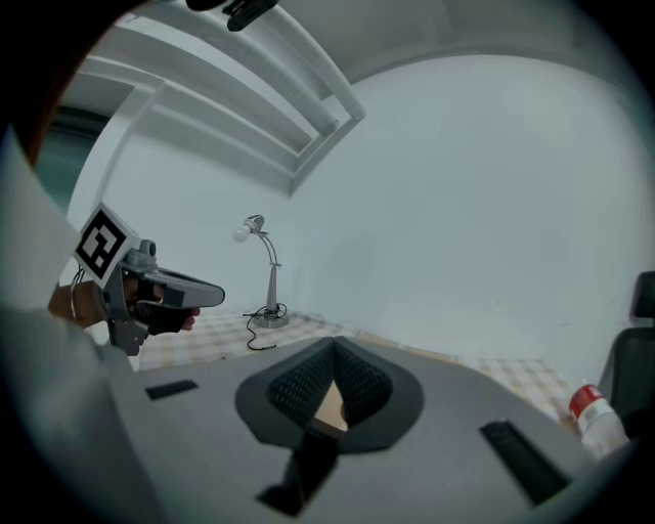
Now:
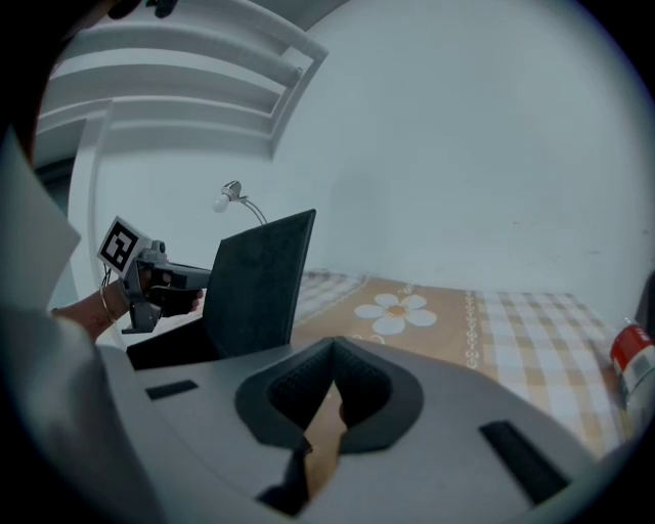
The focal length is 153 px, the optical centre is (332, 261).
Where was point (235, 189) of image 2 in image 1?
[258, 223]
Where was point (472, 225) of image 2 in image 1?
[461, 301]
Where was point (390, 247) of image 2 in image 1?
[388, 309]
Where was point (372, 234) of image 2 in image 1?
[373, 294]
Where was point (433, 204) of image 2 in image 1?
[431, 278]
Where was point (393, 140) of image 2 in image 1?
[407, 216]
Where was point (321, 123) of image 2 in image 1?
[346, 181]
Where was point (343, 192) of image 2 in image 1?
[353, 250]
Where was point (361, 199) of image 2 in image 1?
[369, 260]
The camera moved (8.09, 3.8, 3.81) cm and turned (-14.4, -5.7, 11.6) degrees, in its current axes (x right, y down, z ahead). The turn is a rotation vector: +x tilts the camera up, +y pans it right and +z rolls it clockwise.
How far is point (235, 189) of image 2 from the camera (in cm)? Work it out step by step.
In image 1: (258, 223)
Lens distortion: too large to triangulate
Depth by eye ~ 42.0 cm
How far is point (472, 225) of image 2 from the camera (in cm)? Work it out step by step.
In image 1: (461, 301)
Lens distortion: too large to triangulate
Depth by eye ~ 31.5 cm
